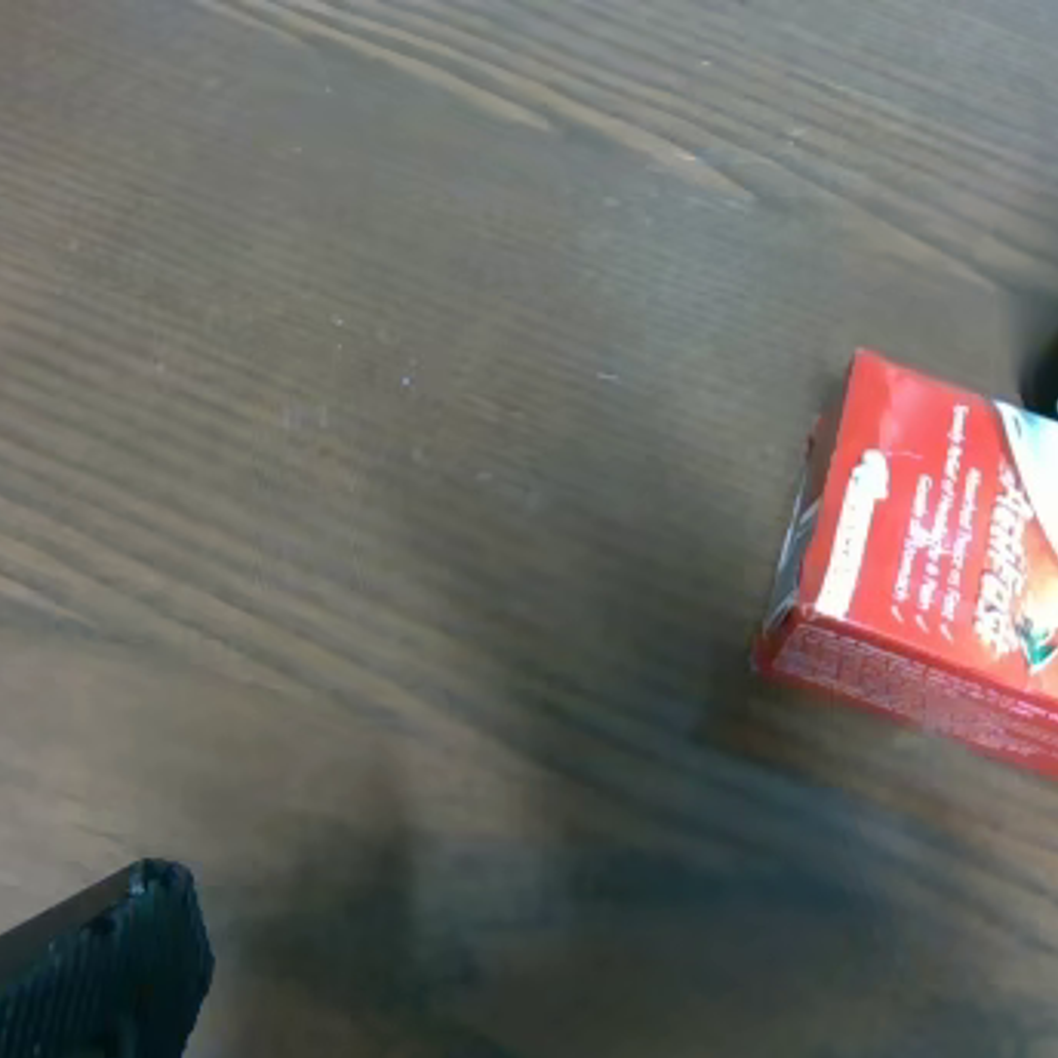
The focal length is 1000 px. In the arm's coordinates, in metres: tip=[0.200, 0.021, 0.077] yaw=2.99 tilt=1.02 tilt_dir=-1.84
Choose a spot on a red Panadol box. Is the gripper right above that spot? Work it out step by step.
Red Panadol box: pixel (985, 610)
Where the gripper would land: (542, 1022)
Offset right in the image ≈ 0.078 m
Offset up in the image ≈ 0.073 m
Image right, in the arm's axes = (cos(yaw), sin(yaw)) = (cos(2.99), sin(2.99)) = (-0.989, 0.151)
Image up, in the arm's axes = (-sin(yaw), cos(yaw)) = (-0.151, -0.989)
Move = offset right × image right + offset up × image up = 0.078 × (-0.989, 0.151) + 0.073 × (-0.151, -0.989) = (-0.088, -0.060) m
New position = tip + move = (0.200, 0.021) + (-0.088, -0.060) = (0.112, -0.039) m
Length of the move = √((-0.088)² + (-0.060)²) = 0.107 m
Lined up (within 0.02 m)? 0.107 ≥ 0.02, so no
